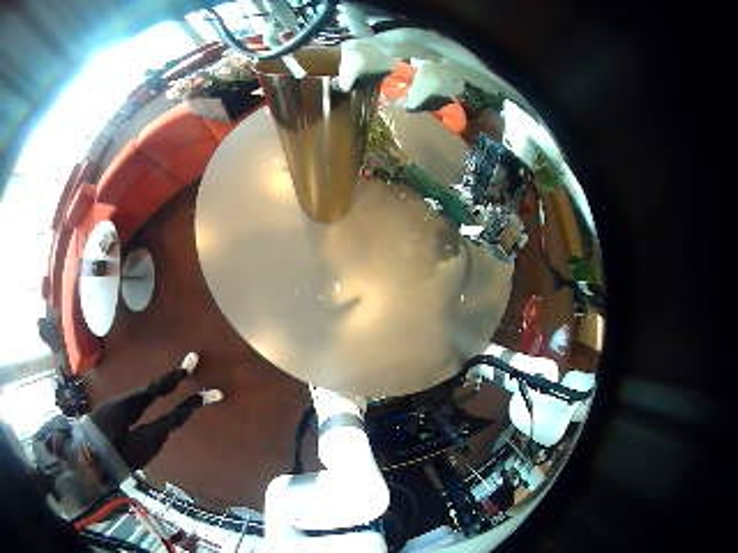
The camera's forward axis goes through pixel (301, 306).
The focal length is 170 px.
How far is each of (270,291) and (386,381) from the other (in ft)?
1.031

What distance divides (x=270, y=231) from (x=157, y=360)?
5.785 ft

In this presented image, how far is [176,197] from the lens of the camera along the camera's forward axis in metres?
1.193

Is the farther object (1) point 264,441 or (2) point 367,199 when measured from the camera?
(1) point 264,441

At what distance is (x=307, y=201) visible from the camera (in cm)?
24.9

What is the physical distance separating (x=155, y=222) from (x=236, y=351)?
146.0 cm

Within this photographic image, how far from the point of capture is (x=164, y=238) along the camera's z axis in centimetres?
123.0

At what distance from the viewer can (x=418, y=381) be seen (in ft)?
1.069

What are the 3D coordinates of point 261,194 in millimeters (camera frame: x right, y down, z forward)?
(-82, -244, 328)

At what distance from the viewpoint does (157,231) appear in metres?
1.234

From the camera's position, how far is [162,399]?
1352mm

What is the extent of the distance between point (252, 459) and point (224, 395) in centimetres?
78.2

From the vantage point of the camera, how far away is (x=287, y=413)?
1241 mm

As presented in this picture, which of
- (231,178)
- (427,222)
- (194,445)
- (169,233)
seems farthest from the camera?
(194,445)

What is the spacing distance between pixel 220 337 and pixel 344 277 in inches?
46.83

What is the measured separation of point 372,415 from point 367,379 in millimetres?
185

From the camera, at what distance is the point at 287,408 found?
1.240 metres

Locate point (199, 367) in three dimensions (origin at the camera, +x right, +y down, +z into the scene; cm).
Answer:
(-84.0, 51.0, 127.8)

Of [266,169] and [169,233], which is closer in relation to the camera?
[266,169]

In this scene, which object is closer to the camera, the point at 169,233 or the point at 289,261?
the point at 289,261

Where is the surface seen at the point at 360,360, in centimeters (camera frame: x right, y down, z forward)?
(12.7, 11.1, 33.6)

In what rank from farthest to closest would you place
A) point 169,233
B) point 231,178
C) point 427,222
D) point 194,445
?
1. point 194,445
2. point 169,233
3. point 231,178
4. point 427,222

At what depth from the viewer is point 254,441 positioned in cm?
128.3
